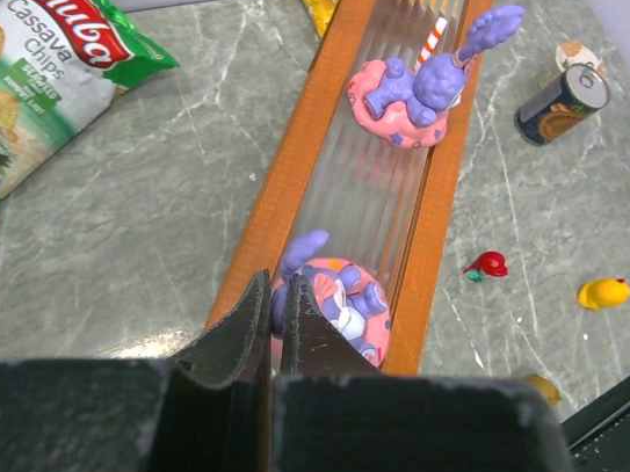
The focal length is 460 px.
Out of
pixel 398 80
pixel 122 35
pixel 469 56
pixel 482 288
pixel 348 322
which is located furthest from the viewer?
pixel 482 288

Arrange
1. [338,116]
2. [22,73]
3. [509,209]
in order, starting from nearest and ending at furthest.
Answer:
1. [338,116]
2. [22,73]
3. [509,209]

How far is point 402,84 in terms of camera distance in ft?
0.82

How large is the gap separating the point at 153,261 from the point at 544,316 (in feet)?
1.69

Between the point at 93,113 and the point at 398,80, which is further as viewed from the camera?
the point at 93,113

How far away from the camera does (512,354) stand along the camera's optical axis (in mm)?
590

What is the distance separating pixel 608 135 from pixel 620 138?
0.97 inches

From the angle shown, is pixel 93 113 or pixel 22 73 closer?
pixel 22 73

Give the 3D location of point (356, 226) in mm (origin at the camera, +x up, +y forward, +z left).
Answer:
(5, 255, -23)

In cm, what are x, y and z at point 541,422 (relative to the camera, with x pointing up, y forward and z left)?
(-1.3, 3.2, -1.6)

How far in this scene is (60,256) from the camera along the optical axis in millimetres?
470

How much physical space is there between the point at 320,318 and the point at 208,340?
1.05 inches

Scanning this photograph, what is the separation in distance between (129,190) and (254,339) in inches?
18.63

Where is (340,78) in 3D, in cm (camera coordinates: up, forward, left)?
(9.6, 27.5, -1.5)

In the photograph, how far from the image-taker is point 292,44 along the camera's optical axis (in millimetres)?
648

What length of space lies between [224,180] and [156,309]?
0.17 m

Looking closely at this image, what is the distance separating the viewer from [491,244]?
2.086ft

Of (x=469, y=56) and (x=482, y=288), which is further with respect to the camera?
(x=482, y=288)

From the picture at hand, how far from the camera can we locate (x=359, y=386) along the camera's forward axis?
3.3 centimetres

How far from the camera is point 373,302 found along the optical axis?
7.85 inches

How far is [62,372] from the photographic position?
0.03m

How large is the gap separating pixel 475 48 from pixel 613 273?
2.010 ft

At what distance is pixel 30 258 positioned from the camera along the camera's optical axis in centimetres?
46.0
